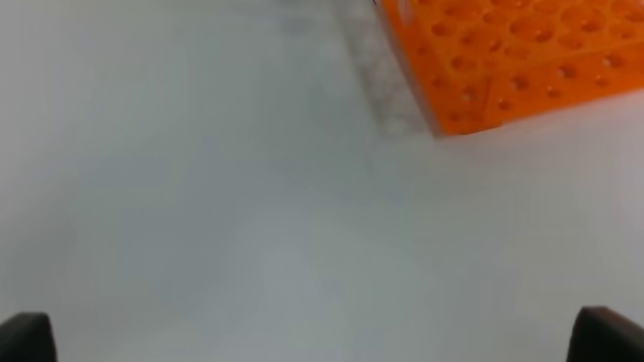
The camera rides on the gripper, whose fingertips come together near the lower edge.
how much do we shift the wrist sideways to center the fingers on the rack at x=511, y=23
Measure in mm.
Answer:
Right: 141 millimetres
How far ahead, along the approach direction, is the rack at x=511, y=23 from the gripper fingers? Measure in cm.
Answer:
Roughly 35.2 centimetres
